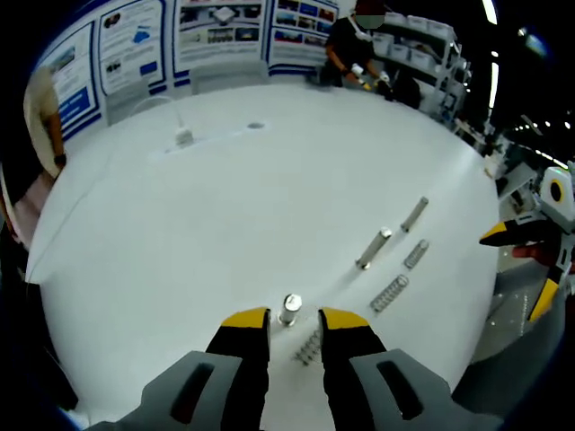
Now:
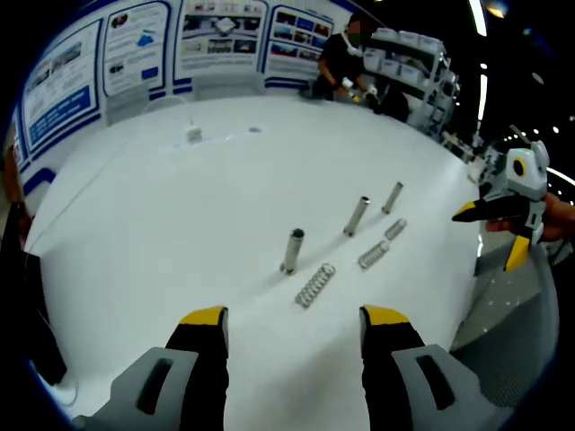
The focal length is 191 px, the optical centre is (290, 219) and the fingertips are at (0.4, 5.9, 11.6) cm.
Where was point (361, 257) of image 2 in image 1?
[375, 299]
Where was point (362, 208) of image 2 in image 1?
[381, 242]
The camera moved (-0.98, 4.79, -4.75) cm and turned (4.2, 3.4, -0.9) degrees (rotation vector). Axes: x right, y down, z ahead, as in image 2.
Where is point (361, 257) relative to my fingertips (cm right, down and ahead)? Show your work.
Match in image 1: (375, 299)
Lens distortion: too large to triangulate
Depth by eye ≈ 21.1 cm
Right of the camera ≈ 8.4 cm
Down from the camera ≈ 4.4 cm
From the fingertips = (right, down, depth) - fingertips = (8.4, 4.4, 21.1) - (0.4, 5.9, 11.6) = (8.0, -1.5, 9.5) cm
Between the fingers? no
